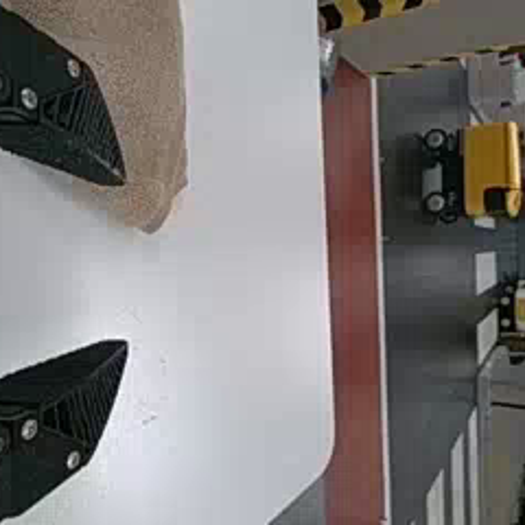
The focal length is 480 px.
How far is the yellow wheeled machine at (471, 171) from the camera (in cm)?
392.1
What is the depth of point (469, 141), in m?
3.849
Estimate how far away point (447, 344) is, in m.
4.861
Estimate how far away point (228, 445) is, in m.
0.381
